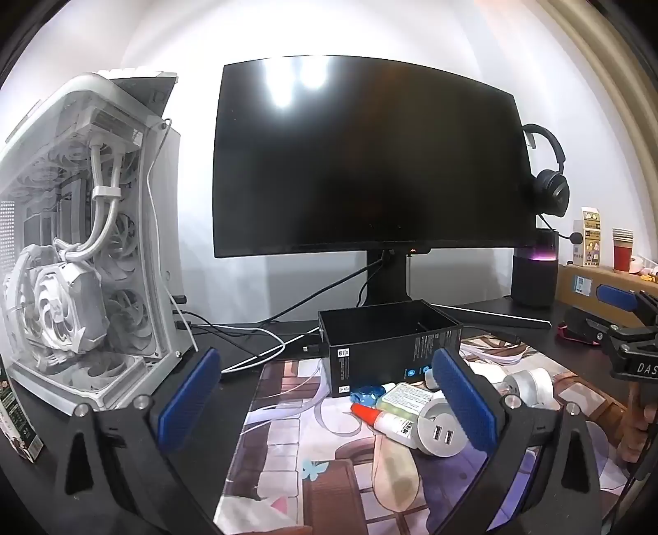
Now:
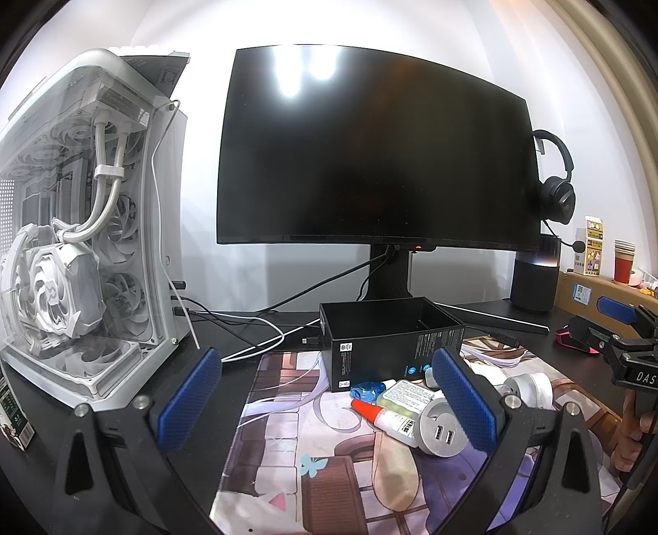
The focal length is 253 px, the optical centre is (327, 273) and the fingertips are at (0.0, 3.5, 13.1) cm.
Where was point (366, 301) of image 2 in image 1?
[364, 307]
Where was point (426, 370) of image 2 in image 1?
[426, 371]
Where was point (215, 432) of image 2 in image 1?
[219, 439]
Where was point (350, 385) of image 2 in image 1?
[350, 390]
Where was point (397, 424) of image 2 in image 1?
[396, 427]
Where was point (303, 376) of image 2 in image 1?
[304, 383]
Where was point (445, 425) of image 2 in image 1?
[443, 425]
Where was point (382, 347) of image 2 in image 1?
[380, 351]
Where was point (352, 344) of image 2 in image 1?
[349, 349]
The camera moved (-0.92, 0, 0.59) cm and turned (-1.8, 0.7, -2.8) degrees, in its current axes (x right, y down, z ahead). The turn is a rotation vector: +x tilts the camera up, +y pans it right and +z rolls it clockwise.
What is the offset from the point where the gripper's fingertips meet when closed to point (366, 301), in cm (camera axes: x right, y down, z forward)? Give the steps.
Same point in image 1: (364, 307)
Lens distortion: small
Corrected for the turn = (364, 307) rotated by (1.8, -0.7, 2.8) degrees = (359, 301)
Parallax in x = 359 - 366 = -7 px, too small to triangulate
Depth by eye ~ 37.8 cm
Right of the camera = (x - centre x) * depth / focal length = (366 - 327) * 37.8 / 253 = 5.8 cm
Down from the camera = (y - centre y) * depth / focal length = (301 - 273) * 37.8 / 253 = 4.2 cm
From the fingertips = (right, down, depth) - fingertips = (5.8, 4.2, 37.8) - (0.0, 3.5, 13.1) = (5.8, 0.7, 24.7) cm
Between the fingers? no
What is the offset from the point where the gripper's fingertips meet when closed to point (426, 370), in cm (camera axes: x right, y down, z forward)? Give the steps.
Same point in image 1: (426, 371)
Lens distortion: too large to triangulate
Depth by eye ~ 27.7 cm
Right of the camera ~ 12.2 cm
Down from the camera ~ 11.9 cm
From the fingertips = (right, down, depth) - fingertips = (12.2, 11.9, 27.7) - (0.0, 3.5, 13.1) = (12.2, 8.4, 14.6) cm
Between the fingers? no
